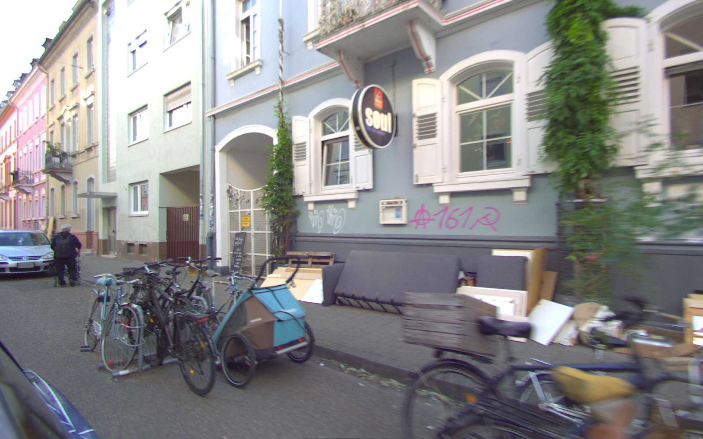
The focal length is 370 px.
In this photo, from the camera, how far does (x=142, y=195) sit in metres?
14.4

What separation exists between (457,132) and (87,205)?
63.0 feet

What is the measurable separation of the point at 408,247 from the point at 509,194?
182cm

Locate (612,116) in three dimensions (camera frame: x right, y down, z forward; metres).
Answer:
(3.04, -1.13, 4.16)

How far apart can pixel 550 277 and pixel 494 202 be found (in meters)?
1.24

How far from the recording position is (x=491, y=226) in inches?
212

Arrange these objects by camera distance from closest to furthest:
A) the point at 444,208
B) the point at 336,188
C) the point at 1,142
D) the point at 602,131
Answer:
the point at 602,131 → the point at 444,208 → the point at 336,188 → the point at 1,142

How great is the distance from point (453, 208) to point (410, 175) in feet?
3.14

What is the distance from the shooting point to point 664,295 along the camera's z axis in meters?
4.08

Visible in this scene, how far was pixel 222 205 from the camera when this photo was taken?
33.6 feet

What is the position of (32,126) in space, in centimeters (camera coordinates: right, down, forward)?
(-2320, -664, 2702)

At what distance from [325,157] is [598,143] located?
5.07 m

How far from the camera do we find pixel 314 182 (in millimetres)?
7798

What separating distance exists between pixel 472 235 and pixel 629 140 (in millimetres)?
2226

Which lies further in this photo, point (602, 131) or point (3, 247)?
point (3, 247)

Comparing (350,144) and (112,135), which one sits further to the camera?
(112,135)

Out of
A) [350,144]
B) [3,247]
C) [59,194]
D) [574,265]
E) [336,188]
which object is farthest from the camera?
[59,194]

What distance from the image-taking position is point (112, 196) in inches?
605

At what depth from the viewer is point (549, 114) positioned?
15.9 feet

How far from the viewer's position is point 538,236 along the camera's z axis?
496 cm

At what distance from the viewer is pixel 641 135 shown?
4197 mm

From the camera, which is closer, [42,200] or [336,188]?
[336,188]

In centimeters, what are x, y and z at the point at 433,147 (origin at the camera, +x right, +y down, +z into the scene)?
(142, -111, 593)
